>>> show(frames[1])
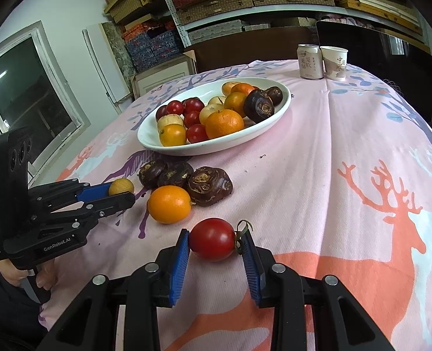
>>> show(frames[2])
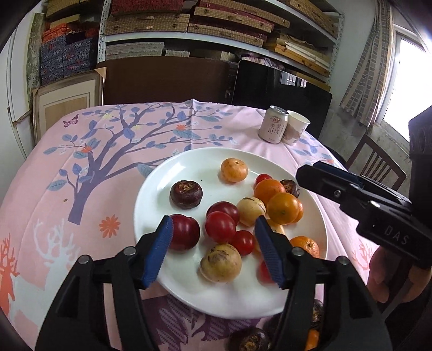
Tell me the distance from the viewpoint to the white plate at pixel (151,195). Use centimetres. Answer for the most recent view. 19.3 centimetres
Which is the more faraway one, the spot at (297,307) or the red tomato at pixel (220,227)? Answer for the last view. The red tomato at pixel (220,227)
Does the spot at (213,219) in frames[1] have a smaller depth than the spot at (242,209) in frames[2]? Yes
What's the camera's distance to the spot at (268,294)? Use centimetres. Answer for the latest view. 13.9 centimetres
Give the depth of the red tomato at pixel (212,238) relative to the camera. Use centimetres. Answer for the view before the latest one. 10.3 centimetres
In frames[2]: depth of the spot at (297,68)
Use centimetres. 105.9 centimetres
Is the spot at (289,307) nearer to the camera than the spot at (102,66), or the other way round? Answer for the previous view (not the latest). The spot at (289,307)
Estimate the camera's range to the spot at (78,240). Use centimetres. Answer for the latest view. 14.7 centimetres
